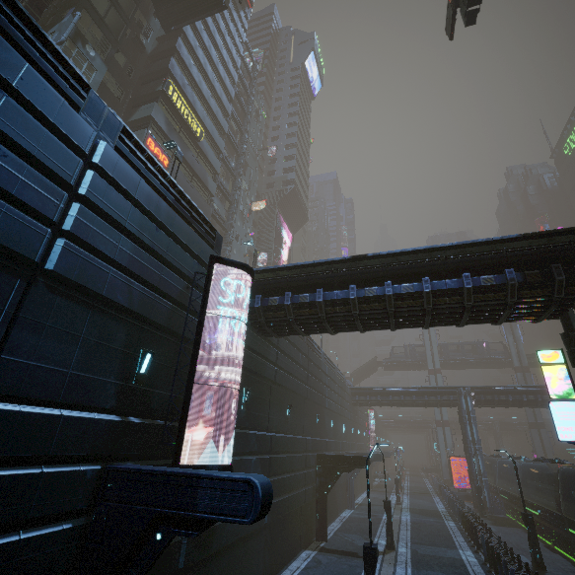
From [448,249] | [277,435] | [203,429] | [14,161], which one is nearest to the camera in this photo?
[14,161]

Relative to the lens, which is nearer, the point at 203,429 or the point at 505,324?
the point at 203,429

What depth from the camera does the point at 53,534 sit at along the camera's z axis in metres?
5.67

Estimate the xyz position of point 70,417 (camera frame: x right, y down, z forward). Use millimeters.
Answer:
(-4194, 2532, 6193)

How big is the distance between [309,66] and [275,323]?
257ft

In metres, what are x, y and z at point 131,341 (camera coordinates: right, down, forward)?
(-3.92, 1.38, 8.06)

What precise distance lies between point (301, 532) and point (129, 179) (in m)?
20.2

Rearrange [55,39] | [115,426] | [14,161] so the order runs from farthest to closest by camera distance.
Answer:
[55,39] → [115,426] → [14,161]

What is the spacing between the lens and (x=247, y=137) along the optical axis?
141 ft

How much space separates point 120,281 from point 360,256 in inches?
318

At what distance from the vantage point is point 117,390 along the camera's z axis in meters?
7.51

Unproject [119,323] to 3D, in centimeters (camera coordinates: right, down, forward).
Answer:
(-406, 90, 778)

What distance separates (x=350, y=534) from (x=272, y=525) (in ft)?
34.4

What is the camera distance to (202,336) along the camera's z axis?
1059 cm

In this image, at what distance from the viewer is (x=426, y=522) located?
84.6 ft

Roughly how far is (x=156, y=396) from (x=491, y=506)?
3689 centimetres

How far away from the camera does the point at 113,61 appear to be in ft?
82.6

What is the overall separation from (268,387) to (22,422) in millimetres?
11322

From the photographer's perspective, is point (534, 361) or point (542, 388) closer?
point (542, 388)

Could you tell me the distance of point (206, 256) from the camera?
1134 centimetres

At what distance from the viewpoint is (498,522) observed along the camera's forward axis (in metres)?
26.8

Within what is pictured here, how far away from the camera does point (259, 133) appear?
178ft

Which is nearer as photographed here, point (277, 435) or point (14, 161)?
point (14, 161)
